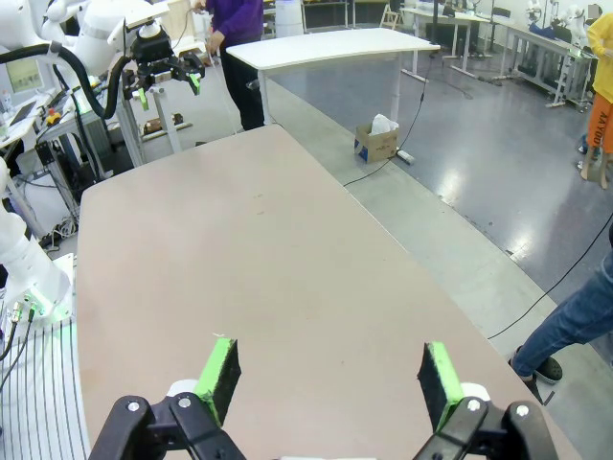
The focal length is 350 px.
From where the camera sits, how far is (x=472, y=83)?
3703mm

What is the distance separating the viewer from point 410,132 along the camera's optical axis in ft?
8.943

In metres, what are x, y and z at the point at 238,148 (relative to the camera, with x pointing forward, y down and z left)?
(0.895, -0.262, 0.185)

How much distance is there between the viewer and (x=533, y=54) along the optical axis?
146.79 inches

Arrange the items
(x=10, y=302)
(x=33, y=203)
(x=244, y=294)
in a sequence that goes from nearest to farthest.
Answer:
1. (x=244, y=294)
2. (x=10, y=302)
3. (x=33, y=203)

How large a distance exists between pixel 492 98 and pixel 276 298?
4.038 metres

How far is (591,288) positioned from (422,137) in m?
2.177

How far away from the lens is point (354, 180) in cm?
226.8

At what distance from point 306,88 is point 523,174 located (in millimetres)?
2401

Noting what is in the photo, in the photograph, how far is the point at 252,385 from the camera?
446 millimetres

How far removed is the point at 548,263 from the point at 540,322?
1.482 ft

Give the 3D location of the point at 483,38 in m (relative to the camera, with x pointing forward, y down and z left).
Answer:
(4.441, -3.389, -2.901)

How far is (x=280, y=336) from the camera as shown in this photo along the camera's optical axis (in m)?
0.499

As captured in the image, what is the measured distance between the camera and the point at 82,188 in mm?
2299

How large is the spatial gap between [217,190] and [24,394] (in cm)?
67.6

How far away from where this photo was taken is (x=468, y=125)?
2.852 m

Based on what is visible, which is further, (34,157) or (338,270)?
(34,157)

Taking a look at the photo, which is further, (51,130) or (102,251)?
(51,130)

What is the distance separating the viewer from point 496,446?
0.081 metres

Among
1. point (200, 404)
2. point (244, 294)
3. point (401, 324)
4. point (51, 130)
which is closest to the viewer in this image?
point (200, 404)

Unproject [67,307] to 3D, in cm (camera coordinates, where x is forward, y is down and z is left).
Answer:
(70.6, 15.4, 59.4)

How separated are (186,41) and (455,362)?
2126 mm

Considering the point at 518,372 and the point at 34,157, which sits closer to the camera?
the point at 518,372
